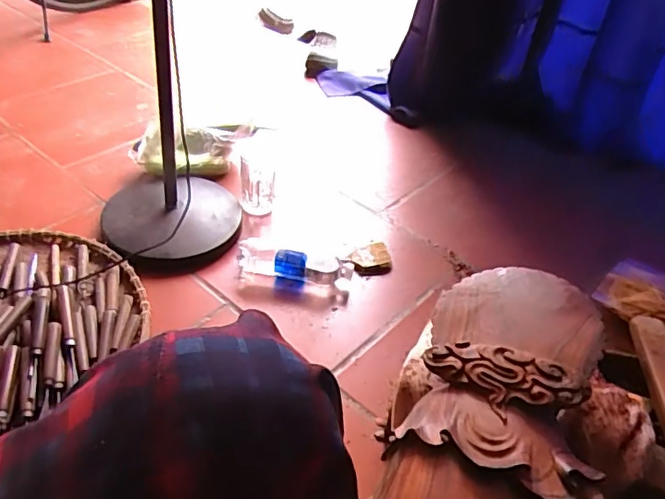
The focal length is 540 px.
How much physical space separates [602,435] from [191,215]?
0.762m

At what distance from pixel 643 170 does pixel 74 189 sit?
5.345 feet

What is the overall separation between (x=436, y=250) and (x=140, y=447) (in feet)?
2.960

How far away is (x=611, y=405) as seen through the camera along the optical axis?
2.031 ft

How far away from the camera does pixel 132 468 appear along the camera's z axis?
24.1 cm

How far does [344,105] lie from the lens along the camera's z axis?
63.64 inches

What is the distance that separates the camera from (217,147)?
1190mm

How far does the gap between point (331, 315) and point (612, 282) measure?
1.606ft

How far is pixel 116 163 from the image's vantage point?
3.976ft

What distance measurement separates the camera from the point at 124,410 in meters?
0.256

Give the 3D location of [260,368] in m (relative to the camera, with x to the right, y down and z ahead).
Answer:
(-0.037, 0.061, 0.267)

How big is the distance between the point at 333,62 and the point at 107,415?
1.618 metres

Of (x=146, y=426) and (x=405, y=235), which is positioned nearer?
(x=146, y=426)

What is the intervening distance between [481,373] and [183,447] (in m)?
0.390

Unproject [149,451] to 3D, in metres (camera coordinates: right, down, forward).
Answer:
(-0.086, 0.094, 0.241)

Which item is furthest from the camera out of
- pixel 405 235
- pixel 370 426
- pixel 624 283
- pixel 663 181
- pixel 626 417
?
pixel 663 181

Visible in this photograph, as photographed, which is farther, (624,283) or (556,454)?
(624,283)

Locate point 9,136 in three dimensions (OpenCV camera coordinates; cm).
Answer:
(-79.9, -27.7, 127.4)

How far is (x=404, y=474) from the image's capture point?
50.2cm

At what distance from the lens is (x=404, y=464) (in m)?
0.514

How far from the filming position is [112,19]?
1.935 m

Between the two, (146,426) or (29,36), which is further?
(29,36)

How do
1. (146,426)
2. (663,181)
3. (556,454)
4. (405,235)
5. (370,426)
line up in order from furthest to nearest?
1. (663,181)
2. (405,235)
3. (370,426)
4. (556,454)
5. (146,426)
